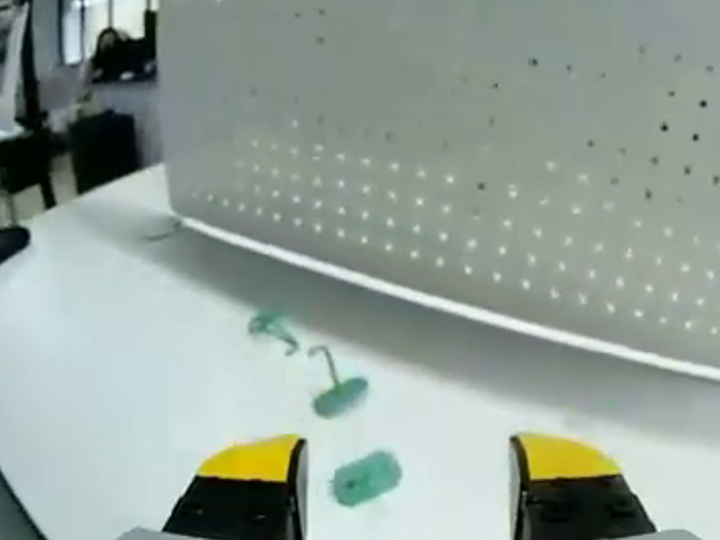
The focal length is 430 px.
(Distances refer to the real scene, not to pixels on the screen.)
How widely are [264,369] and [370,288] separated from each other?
0.144 m

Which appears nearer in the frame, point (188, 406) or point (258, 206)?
point (188, 406)

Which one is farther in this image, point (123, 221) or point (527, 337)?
point (123, 221)

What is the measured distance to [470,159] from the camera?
322 mm

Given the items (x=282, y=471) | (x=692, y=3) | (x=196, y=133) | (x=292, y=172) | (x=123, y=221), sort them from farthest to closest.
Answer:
(x=123, y=221) > (x=196, y=133) > (x=292, y=172) > (x=692, y=3) > (x=282, y=471)

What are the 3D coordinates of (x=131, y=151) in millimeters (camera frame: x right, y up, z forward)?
(-1476, 715, 2411)

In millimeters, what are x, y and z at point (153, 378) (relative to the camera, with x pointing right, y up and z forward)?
(-165, -87, 309)

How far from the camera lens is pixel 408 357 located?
34.3 cm

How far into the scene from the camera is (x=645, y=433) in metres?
0.258

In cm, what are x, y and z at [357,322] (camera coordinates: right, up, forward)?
(-0.2, -4.7, 38.1)

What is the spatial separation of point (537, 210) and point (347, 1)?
0.231 m

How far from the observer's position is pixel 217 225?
0.504 metres

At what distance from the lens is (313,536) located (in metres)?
0.211

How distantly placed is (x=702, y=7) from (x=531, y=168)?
185mm

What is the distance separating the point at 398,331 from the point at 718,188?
0.289m

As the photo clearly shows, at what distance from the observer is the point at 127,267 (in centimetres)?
44.4

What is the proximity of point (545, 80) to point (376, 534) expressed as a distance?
0.316 m

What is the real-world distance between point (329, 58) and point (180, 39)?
20.5 cm

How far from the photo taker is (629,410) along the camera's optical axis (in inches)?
10.97

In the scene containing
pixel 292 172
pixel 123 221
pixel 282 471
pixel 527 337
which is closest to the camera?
pixel 282 471

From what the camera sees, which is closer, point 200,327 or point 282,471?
point 282,471

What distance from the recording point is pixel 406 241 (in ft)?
1.264

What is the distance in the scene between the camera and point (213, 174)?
468mm
